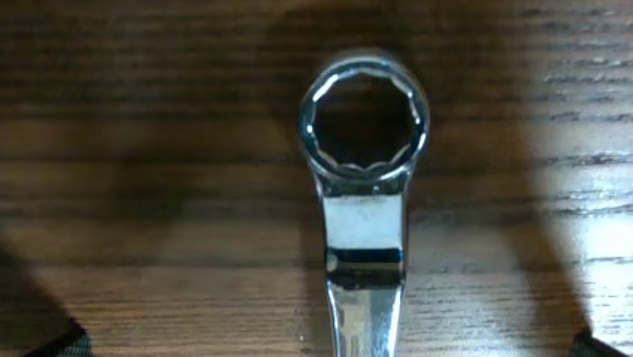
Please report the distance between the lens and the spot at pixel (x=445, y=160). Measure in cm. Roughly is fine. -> about 8 centimetres
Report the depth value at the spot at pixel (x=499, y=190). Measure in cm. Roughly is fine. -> about 8 centimetres
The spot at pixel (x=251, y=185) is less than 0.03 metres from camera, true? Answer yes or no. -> no
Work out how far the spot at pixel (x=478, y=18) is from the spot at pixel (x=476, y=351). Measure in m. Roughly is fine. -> about 0.06 metres
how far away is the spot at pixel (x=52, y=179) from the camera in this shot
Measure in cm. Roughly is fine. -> about 8 centimetres
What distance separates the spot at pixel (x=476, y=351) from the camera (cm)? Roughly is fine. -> about 10 centimetres
